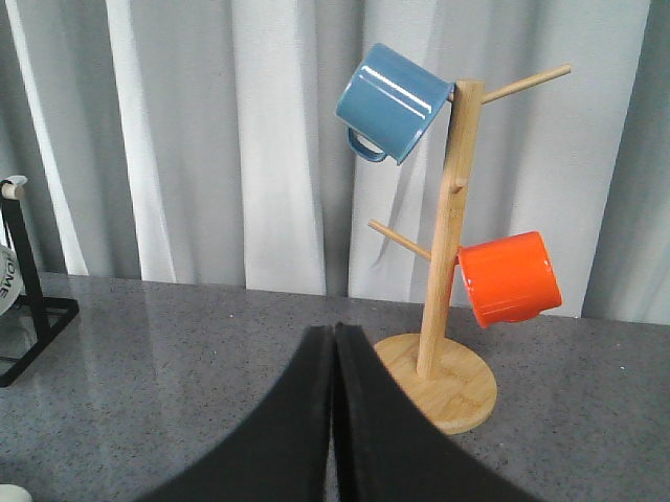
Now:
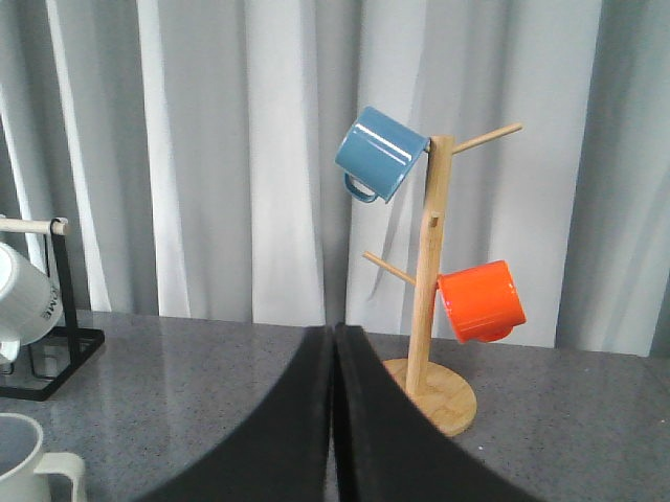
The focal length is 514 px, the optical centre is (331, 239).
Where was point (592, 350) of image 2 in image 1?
[622, 320]
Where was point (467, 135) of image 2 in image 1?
[494, 74]
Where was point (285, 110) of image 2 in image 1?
[276, 44]
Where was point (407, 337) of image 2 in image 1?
[418, 308]
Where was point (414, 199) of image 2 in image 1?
[430, 154]
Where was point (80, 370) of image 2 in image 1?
[48, 349]
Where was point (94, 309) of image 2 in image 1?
[69, 272]
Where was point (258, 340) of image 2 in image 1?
[250, 310]
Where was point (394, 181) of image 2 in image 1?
[409, 138]
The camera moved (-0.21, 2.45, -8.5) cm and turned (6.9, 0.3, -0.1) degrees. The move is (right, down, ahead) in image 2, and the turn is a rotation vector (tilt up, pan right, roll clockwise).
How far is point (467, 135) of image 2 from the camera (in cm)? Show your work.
In image 1: (494, 74)
Lens distortion: small
Without the rotation = (494, 74) rotated by (-6.9, -0.3, 0.1) degrees = (486, 141)
Parallax in x = 486 − 467 = 19 px
Pixels from centre = 486 − 331 = 155 px
Depth = (focal length × move right − pixels from centre × move ahead) / parallax = (514 × (-0.21) − 155 × (-8.5)) / 19 = (-107.94 − (-1317.5)) / 19 = 1209.56 / 19 = 63.7 cm
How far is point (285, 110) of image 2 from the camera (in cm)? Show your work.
In image 1: (276, 44)
Lens distortion: small
Without the rotation = (276, 44) rotated by (-6.9, -0.3, 0.1) degrees = (276, 112)
Parallax in x = 276 − 285 = -9 px, too small to triangulate
Depth by eye ≈ 62.6 cm
